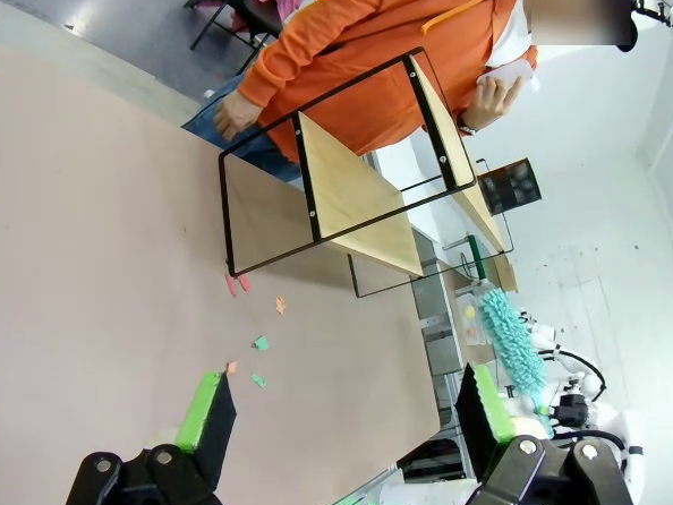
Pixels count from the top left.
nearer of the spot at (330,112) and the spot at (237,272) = the spot at (237,272)
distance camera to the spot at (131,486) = 0.083 meters
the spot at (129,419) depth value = 0.344 meters
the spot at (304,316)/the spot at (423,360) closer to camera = the spot at (304,316)
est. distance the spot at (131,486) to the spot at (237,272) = 0.483 meters
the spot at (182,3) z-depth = 1.912 meters
